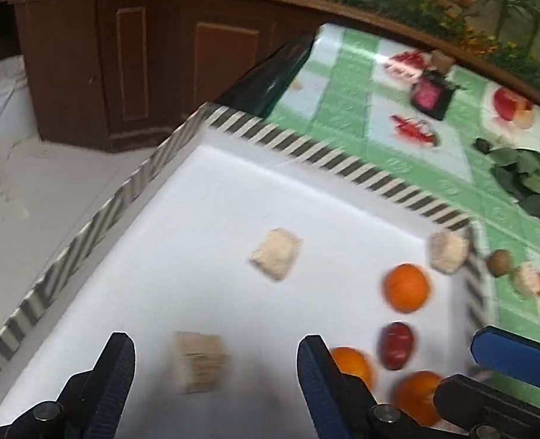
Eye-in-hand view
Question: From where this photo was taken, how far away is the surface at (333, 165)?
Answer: about 25.9 centimetres

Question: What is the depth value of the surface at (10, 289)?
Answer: about 93.1 centimetres

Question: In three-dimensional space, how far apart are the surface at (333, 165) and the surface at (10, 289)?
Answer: about 113.1 centimetres

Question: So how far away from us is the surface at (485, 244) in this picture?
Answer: about 29.3 centimetres

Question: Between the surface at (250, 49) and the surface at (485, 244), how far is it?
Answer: about 114.6 centimetres

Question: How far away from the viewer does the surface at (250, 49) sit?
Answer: about 121.4 centimetres

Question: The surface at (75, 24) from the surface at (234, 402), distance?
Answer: about 138.0 centimetres

